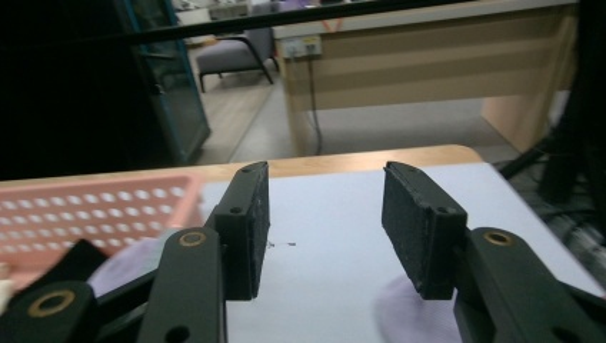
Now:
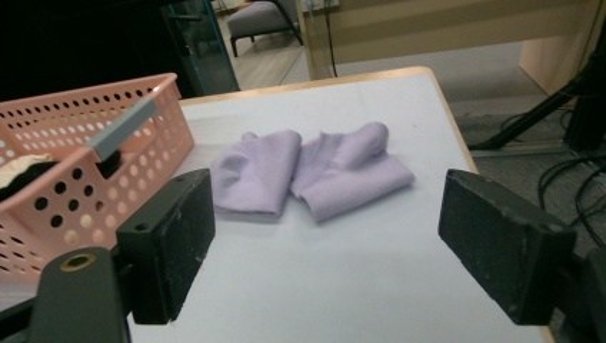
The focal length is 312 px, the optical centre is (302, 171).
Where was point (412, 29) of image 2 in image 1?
[392, 80]
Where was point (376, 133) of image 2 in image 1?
hidden
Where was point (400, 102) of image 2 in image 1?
[476, 205]
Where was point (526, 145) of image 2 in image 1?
hidden
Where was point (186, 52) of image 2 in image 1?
[156, 91]
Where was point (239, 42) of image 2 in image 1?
[207, 77]
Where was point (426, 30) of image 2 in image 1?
[405, 82]
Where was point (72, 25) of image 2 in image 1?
[23, 56]
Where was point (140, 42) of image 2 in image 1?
[105, 79]
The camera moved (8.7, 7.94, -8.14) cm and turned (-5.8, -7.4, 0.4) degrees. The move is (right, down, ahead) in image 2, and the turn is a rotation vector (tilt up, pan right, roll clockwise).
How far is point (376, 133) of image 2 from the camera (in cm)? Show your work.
In image 1: hidden, so can't triangulate
Depth ≈ 25.3 cm
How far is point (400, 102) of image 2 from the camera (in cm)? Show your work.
In image 1: (476, 205)
Lens distortion: small
Without the rotation = (476, 205) rotated by (5.8, 7.4, -0.4) degrees = (532, 173)
Parallax in x = 532 - 400 = 132 px
Pixels from centre = 532 - 302 = 230 px
Depth = (focal length × move right - pixels from centre × move ahead) / parallax = (312 × 8.7 - 230 × (-8.14)) / 132 = (2714.4 - (-1872.2)) / 132 = 4586.6 / 132 = 34.7 cm
